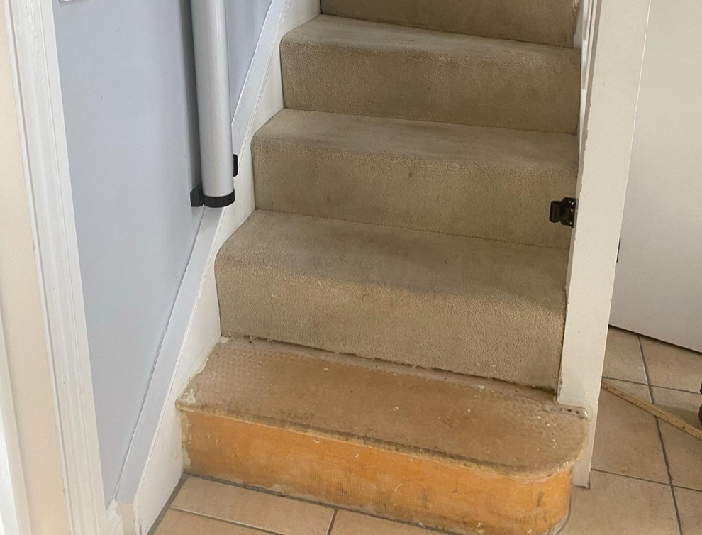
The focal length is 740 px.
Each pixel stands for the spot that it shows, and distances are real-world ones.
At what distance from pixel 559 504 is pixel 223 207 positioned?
2.92 ft

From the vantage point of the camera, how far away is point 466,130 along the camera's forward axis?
73.0 inches

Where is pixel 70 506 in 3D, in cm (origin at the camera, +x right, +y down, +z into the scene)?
(-45, 38, 120)

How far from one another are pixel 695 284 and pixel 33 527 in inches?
69.5

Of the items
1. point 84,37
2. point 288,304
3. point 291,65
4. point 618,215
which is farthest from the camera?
point 291,65

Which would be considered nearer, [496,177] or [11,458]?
[11,458]

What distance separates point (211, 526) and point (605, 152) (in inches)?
39.8

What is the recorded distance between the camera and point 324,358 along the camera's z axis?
1.59 metres

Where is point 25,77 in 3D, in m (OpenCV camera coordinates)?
(-0.41, -0.24, 0.95)

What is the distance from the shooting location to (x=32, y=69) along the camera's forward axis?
0.95 metres

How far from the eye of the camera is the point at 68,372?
112 cm

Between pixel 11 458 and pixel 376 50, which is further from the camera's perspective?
pixel 376 50

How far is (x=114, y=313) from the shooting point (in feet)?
4.07

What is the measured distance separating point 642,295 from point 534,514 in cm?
101

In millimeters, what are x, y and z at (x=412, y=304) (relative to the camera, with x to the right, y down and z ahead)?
(125, 76, 1518)

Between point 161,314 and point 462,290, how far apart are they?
595mm

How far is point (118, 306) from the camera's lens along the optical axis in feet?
4.10

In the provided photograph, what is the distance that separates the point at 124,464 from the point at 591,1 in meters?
1.49

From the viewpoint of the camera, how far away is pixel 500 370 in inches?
60.2

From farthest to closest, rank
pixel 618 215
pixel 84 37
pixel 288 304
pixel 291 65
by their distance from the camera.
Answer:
pixel 291 65 → pixel 288 304 → pixel 618 215 → pixel 84 37

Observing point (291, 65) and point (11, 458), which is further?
point (291, 65)

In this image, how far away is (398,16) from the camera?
214 cm

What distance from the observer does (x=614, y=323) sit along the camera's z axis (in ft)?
7.34
